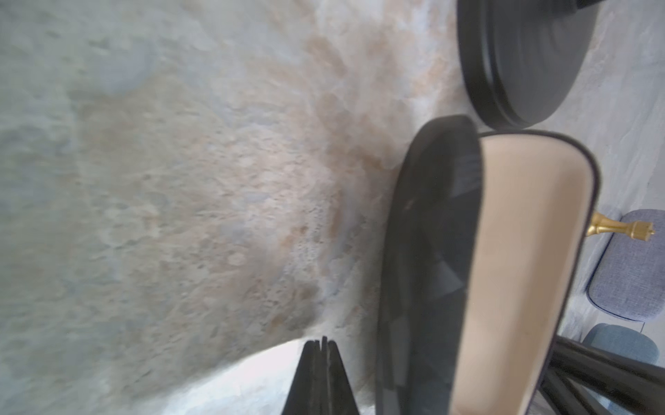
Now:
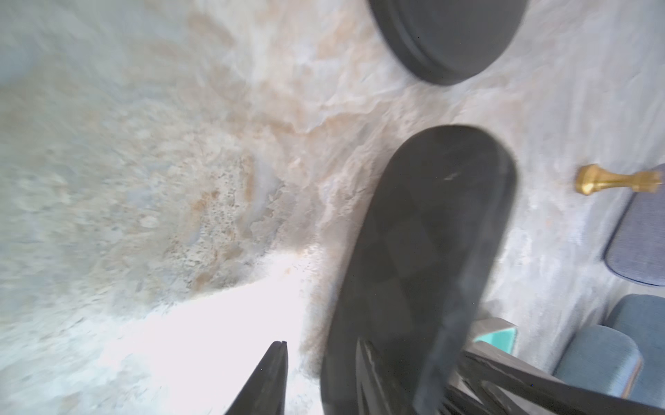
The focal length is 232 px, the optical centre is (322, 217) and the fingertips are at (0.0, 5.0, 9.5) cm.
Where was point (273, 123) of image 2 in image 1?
[365, 157]
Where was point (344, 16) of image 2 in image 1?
[438, 57]
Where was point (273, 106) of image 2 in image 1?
[368, 140]
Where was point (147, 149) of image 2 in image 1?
[248, 179]
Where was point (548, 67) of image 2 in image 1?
[574, 120]
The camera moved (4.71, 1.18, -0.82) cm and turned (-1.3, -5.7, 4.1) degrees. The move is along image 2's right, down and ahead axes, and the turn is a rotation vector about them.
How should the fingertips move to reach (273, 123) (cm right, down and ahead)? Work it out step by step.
Same point in image 1: (365, 157)
Lens distortion: small
With the camera's turn undone = (365, 157) rotated by (1.3, 5.7, -4.1) degrees = (385, 146)
Shift in x = 385 - 273 = 112 px
Pixels from centre = 385 - 322 = 63 px
Depth = (focal length · move right - pixels from centre · move ahead) / shift = (232 · 4.71 - 63 · (-0.82)) / 112 = (1092.72 - (-51.66)) / 112 = 1144.38 / 112 = 10.2 cm
Right of the camera ≈ -2.2 cm
Down from the camera ≈ -3.9 cm
Offset = (right, down, depth) - fingertips = (-2.2, -3.9, 10.2) - (0.0, 5.0, 9.5) = (-2.2, -8.9, 0.7) cm
Would closing now pinch that exact spot? no
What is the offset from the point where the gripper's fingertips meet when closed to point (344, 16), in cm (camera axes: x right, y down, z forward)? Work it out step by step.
Same point in image 1: (438, 57)
Lens distortion: small
With the camera's turn undone = (438, 57) rotated by (1.3, 5.7, -4.1) degrees = (458, 30)
Shift in x = 458 - 344 = 114 px
Pixels from centre = 458 - 322 = 136 px
Depth = (focal length · move right - pixels from centre · move ahead) / shift = (232 · 4.71 - 136 · (-0.82)) / 114 = (1092.72 - (-111.52)) / 114 = 1204.24 / 114 = 10.6 cm
Right of the camera ≈ 1.0 cm
Down from the camera ≈ -8.7 cm
Offset = (right, down, depth) - fingertips = (1.0, -8.7, 10.6) - (0.0, 5.0, 9.5) = (1.0, -13.7, 1.1) cm
Would closing now pinch that exact spot? no
